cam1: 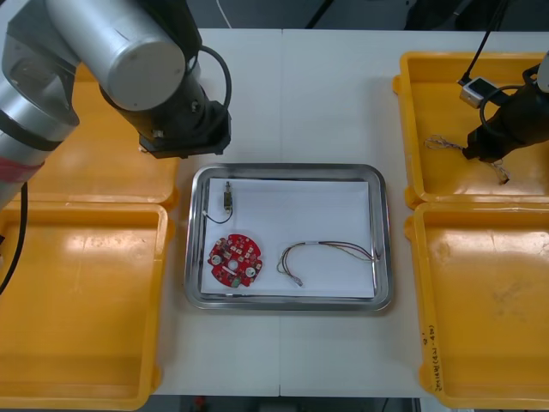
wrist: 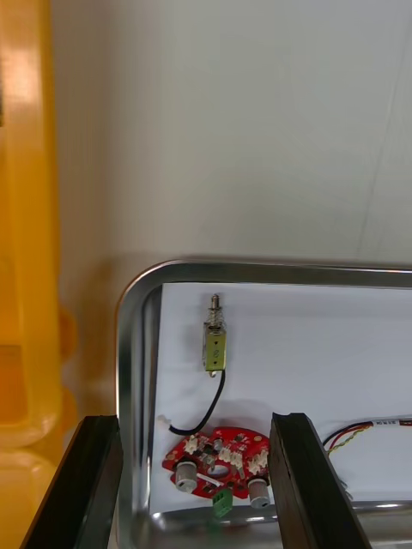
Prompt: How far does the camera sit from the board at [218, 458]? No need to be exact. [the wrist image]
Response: It's roughly 261 mm from the lens.

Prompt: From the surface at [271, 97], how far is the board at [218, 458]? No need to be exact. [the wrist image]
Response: Roughly 258 mm.

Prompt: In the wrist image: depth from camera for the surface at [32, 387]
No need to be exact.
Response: The depth is 161 mm.

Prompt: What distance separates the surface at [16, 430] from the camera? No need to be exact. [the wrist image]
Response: Somewhere near 166 mm.

